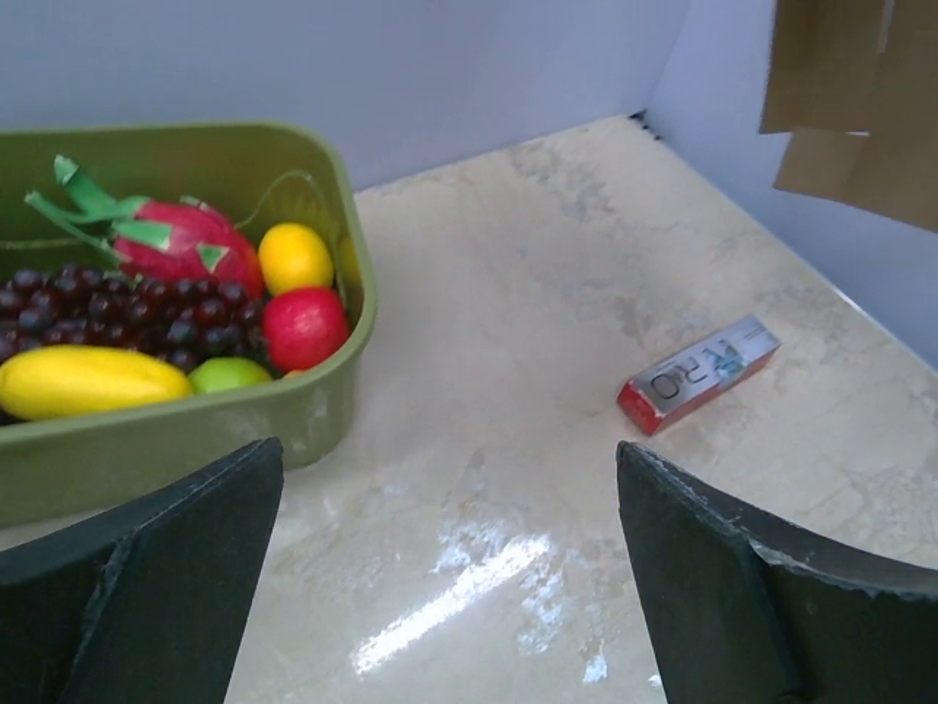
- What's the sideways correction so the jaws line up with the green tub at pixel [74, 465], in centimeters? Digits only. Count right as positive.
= -24.5
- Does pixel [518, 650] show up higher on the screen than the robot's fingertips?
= no
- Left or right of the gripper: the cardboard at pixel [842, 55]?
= right
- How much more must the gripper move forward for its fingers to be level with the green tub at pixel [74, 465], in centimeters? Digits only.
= 10.6
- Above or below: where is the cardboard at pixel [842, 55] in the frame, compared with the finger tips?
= above
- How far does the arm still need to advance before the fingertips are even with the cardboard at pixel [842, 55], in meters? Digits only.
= 0.233
